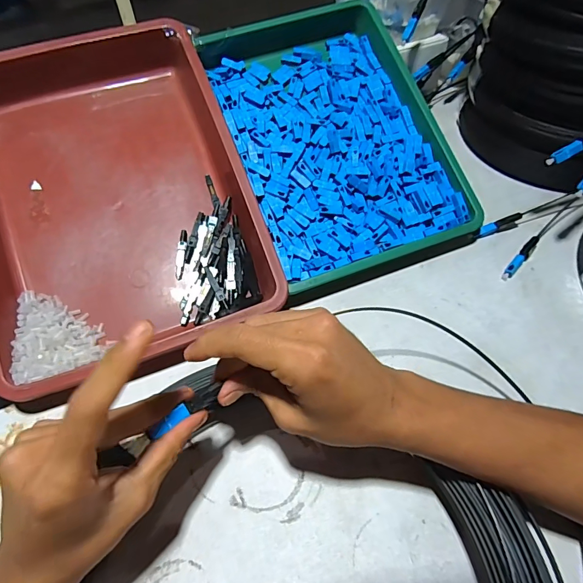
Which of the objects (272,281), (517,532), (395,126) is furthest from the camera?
(395,126)

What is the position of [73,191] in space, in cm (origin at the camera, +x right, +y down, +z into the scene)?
(-23.8, -10.9, 41.9)

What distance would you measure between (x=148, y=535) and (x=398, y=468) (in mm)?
197

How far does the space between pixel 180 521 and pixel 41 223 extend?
321mm

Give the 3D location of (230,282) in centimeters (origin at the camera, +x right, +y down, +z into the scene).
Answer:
(-6.3, -1.0, 40.2)

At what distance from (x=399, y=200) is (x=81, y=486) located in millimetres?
392

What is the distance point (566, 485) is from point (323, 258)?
260mm

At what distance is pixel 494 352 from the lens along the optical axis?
37.1cm

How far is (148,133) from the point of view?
450 millimetres

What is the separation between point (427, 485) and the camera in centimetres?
30.4

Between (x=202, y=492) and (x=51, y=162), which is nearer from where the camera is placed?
(x=202, y=492)

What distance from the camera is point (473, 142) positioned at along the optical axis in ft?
1.780

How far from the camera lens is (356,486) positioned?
1.005 feet

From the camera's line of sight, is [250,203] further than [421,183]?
No

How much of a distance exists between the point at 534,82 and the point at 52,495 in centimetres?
53.8

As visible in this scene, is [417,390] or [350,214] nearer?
[417,390]

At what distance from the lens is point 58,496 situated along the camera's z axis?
0.171 metres

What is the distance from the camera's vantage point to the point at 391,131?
0.467 meters

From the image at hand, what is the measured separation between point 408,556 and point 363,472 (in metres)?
0.059

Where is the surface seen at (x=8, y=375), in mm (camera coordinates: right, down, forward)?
(-240, 71, 323)

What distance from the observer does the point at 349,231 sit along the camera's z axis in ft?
1.399

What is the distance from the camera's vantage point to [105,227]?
0.411 m

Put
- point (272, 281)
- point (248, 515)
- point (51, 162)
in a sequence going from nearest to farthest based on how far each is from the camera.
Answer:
point (248, 515) < point (272, 281) < point (51, 162)
